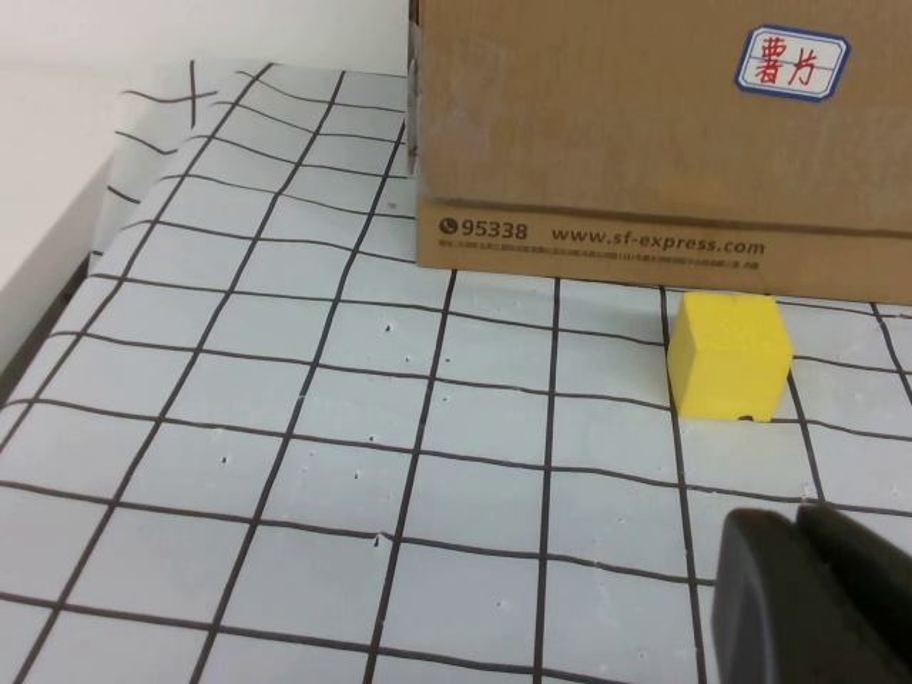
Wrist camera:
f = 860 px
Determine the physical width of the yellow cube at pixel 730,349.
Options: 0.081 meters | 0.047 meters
0.047 meters
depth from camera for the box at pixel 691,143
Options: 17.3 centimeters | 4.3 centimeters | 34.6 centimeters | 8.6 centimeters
34.6 centimeters
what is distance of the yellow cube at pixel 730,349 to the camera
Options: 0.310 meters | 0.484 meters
0.310 meters
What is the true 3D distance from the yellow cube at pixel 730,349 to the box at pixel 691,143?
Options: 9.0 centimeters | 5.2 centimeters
9.0 centimeters
